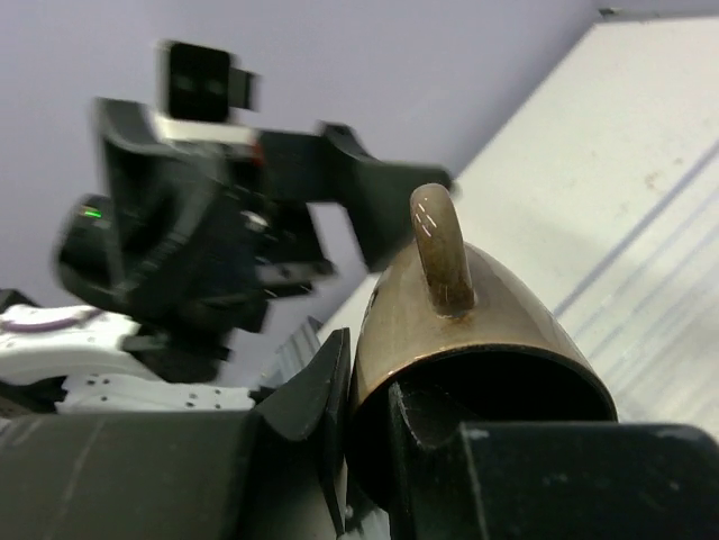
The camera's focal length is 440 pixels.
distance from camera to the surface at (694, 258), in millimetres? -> 410 millimetres.
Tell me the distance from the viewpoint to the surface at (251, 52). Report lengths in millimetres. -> 604 millimetres.
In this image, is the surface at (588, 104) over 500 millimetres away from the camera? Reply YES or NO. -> YES.
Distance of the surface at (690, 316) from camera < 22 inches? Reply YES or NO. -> YES.
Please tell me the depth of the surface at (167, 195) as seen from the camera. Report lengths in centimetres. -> 16.7 centimetres.
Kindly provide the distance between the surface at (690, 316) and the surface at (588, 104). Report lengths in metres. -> 0.375 metres.
